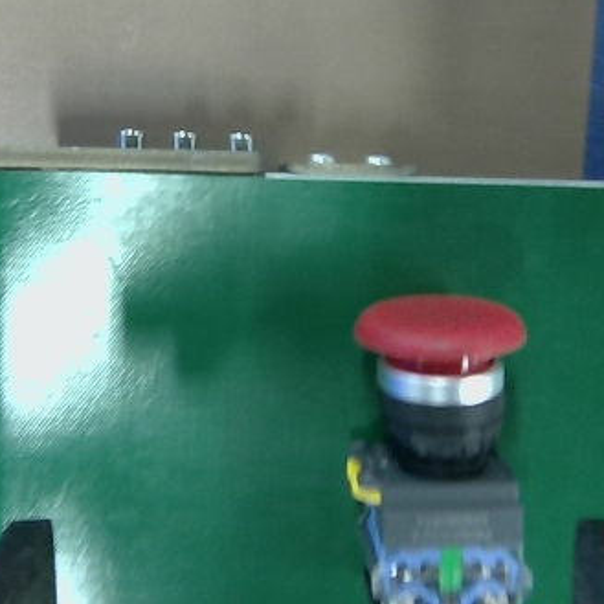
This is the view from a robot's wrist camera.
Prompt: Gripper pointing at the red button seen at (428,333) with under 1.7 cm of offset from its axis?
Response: no

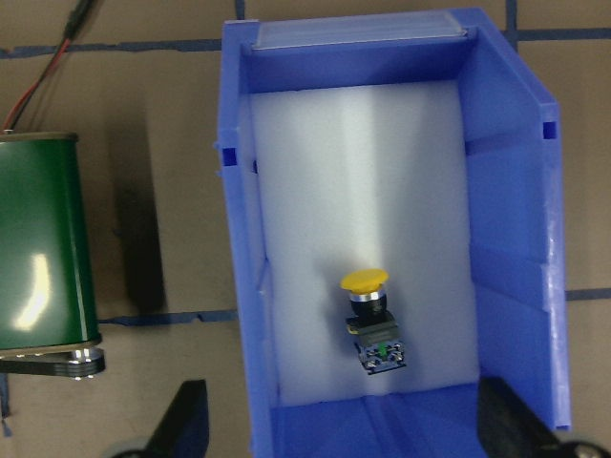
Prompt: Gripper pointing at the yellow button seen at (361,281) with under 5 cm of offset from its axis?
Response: yes

